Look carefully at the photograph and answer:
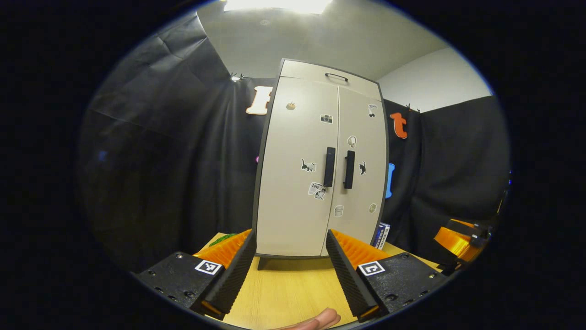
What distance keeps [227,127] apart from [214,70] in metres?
0.47

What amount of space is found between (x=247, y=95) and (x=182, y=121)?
1.992 feet

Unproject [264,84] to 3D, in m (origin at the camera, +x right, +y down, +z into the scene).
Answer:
(-0.220, -0.732, 0.965)

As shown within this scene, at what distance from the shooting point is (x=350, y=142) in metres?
0.48

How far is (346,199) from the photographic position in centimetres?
45.3

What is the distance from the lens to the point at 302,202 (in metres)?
0.43

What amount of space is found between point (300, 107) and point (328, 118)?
0.11 meters

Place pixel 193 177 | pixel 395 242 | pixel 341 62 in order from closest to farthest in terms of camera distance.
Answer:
pixel 193 177 < pixel 395 242 < pixel 341 62

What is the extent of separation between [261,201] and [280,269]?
363 millimetres

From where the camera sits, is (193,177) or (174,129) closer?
(174,129)

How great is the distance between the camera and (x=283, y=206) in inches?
16.69

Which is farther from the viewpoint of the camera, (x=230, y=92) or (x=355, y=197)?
(x=230, y=92)

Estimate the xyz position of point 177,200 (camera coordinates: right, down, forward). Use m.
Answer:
(-0.551, 0.184, 0.527)

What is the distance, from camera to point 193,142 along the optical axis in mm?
646

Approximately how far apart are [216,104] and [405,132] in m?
1.46

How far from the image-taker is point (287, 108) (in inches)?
17.76

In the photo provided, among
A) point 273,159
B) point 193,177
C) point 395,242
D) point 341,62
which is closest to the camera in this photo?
point 273,159

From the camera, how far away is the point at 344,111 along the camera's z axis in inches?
19.14

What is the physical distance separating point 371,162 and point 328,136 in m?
0.19

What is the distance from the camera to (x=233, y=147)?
909 mm

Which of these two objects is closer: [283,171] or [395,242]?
[283,171]

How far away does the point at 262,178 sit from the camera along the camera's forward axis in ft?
1.39

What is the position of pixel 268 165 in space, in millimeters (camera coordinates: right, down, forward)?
(-71, -2, 428)
